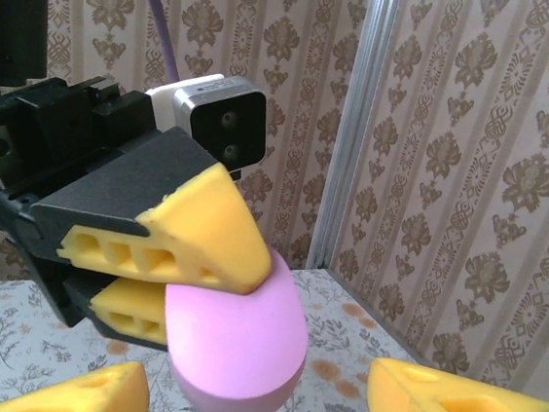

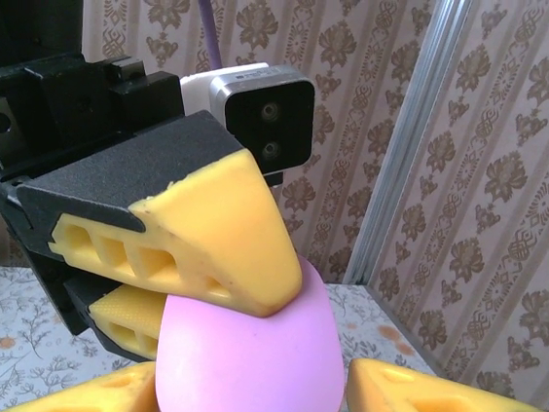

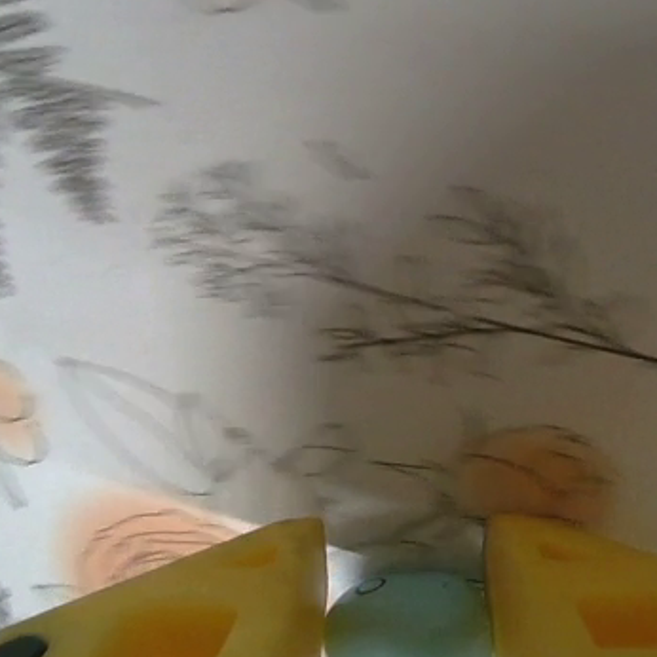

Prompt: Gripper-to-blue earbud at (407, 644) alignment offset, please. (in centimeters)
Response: left 0.0, down 0.9

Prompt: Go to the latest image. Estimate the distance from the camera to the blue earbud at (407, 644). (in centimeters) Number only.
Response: 9.1

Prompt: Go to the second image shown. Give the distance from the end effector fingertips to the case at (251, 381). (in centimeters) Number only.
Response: 1.9

